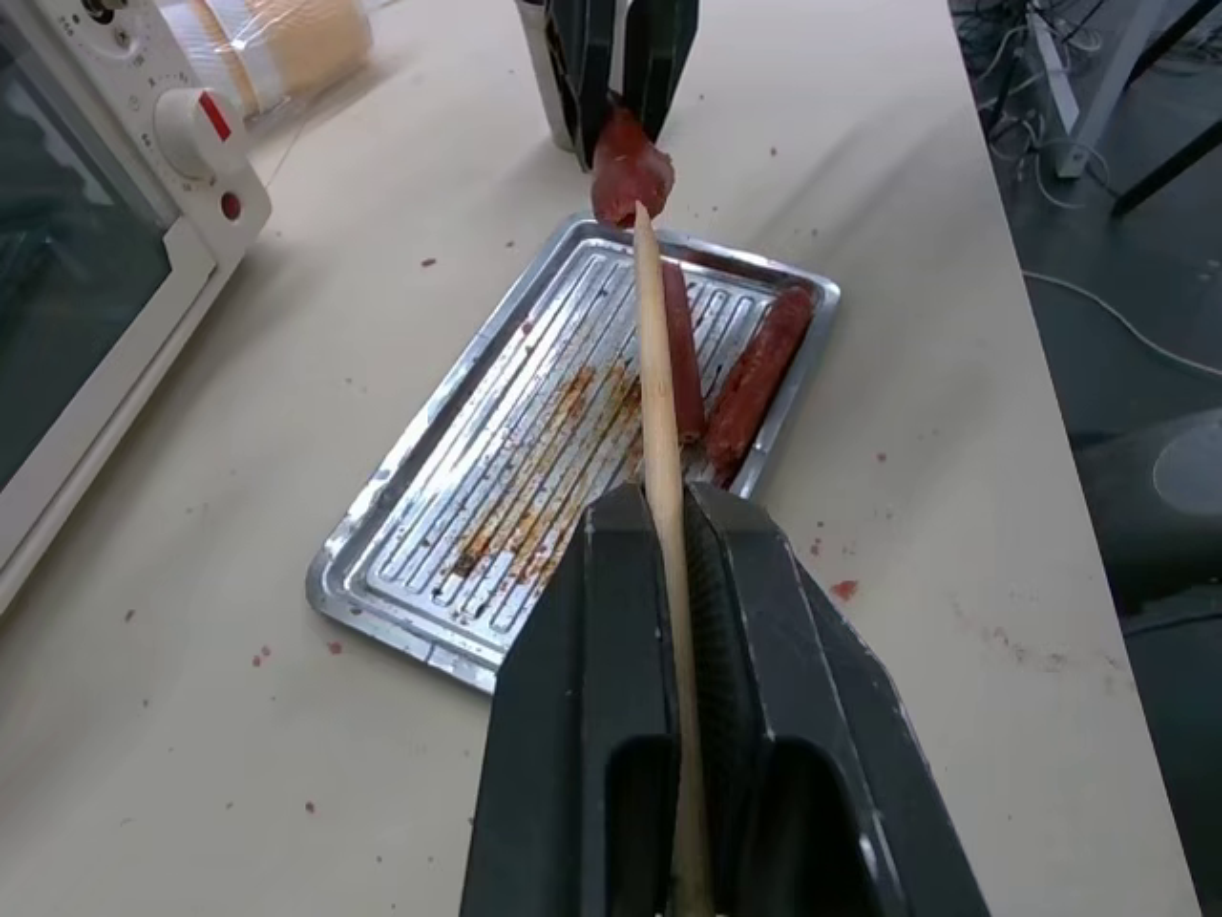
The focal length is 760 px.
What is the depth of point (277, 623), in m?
0.270
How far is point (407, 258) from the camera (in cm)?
37.7
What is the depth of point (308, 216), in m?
0.409
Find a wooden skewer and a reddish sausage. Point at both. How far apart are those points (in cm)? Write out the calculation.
Wooden skewer: at (663, 472), depth: about 10.0 cm
Reddish sausage: at (634, 170), depth: about 18.8 cm
Offset in the image plane: about 7.4 cm
Depth offset = 18.8 - 10.0 = 8.8 cm
Distance = sqrt(offset in the image plane^2 + depth offset^2) = sqrt(7.4^2 + 8.8^2) = 11.5 cm
